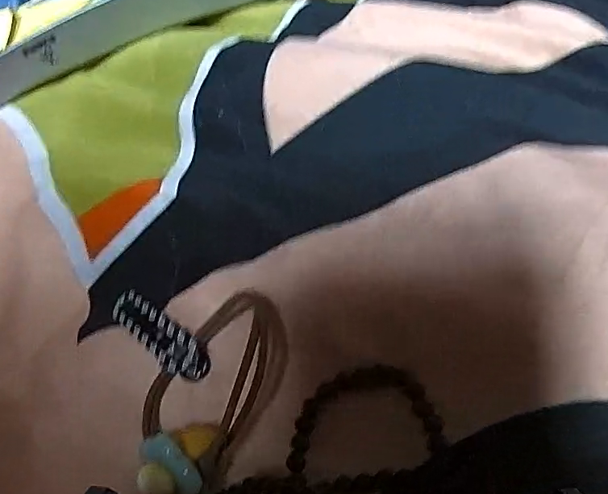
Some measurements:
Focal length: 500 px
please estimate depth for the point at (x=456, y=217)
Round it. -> 15 centimeters.
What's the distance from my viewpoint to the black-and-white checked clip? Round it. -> 18 centimeters.
